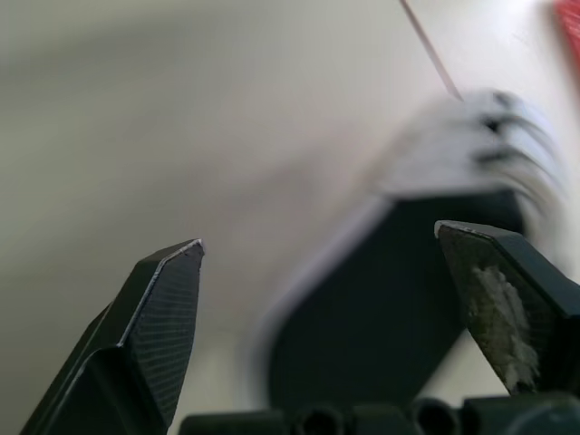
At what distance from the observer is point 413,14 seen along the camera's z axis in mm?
256

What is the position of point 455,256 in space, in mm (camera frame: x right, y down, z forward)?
(43, 10, 91)

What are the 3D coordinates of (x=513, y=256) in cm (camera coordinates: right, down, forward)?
(4.5, 0.7, 7.1)

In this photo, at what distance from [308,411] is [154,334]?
0.110 feet

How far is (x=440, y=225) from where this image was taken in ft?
0.35

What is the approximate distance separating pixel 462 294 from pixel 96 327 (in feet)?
0.27

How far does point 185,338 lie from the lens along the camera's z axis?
0.09 m

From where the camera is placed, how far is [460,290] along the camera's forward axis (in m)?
0.09

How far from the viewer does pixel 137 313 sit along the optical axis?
6.5 centimetres

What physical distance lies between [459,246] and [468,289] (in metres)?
0.01

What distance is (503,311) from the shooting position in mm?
73

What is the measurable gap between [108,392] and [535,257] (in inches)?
3.29

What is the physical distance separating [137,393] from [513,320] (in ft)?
0.24

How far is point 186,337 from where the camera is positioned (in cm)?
8.9

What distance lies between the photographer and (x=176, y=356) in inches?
3.15

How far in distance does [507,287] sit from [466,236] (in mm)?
17

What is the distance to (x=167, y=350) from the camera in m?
0.07

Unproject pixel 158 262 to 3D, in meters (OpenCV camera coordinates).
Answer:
(-0.029, 0.009, 0.077)
